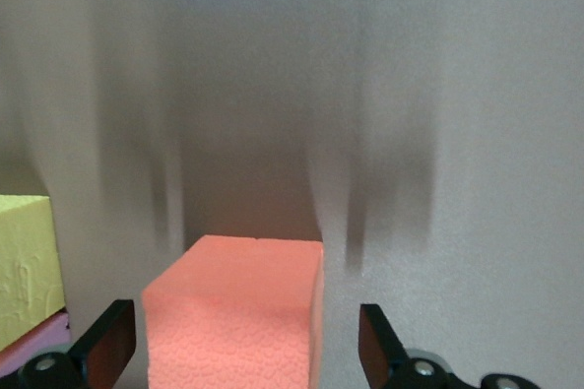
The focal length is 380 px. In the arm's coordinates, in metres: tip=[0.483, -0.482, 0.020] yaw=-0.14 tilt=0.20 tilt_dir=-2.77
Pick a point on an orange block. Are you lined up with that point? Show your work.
Orange block: at (234, 322)
Spot straight below the gripper: (248, 322)
Gap right in the image ≈ 0.006 m (measured in the arm's xy plane; from this camera angle, the point appears left of the landing spot)
Gap up in the image ≈ 0.026 m
Image right, in the arm's axes = (cos(yaw), sin(yaw)) = (cos(-0.14), sin(-0.14)) = (0.990, -0.140)
Image up, in the arm's axes = (-sin(yaw), cos(yaw)) = (0.140, 0.990)
Move = gap right * image right + gap up * image up = 0.006 * (0.990, -0.140) + 0.026 * (0.140, 0.990) = (0.010, 0.025) m
Goal = tip + move = (0.483, -0.482) + (0.010, 0.025) = (0.493, -0.457) m
Length of the move = sqrt(0.010^2 + 0.025^2) = 0.027 m
Lined up (within 0.02 m)? 0.027 >= 0.02, so no
